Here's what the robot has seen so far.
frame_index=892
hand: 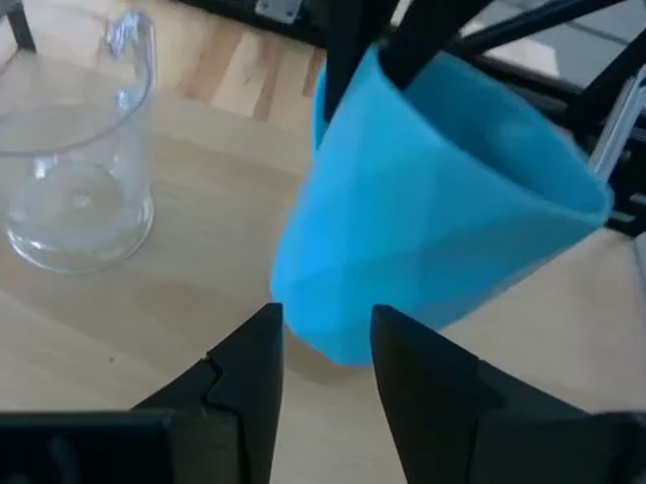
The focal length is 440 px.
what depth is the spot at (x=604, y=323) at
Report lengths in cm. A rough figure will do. 26 centimeters.
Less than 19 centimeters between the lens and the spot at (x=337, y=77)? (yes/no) Yes.
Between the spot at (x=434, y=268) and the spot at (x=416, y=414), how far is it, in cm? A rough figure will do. 6 centimeters.
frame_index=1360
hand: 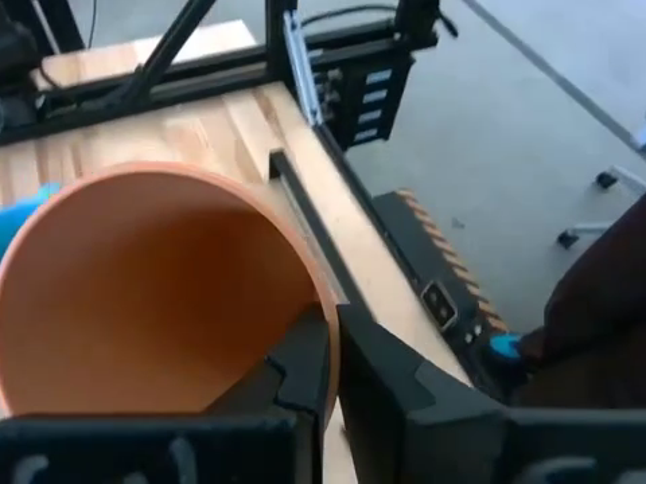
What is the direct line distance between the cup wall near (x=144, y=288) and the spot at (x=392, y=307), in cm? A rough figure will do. 37 centimeters.
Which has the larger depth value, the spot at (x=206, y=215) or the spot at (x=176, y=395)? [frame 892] The spot at (x=206, y=215).
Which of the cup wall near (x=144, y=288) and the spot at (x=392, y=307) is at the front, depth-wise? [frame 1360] The cup wall near (x=144, y=288).
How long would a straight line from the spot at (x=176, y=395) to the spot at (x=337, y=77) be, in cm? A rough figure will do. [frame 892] 12 centimeters.
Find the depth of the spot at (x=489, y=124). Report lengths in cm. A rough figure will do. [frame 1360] 202 centimeters.
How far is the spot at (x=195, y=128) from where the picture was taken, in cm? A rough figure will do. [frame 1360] 61 centimeters.
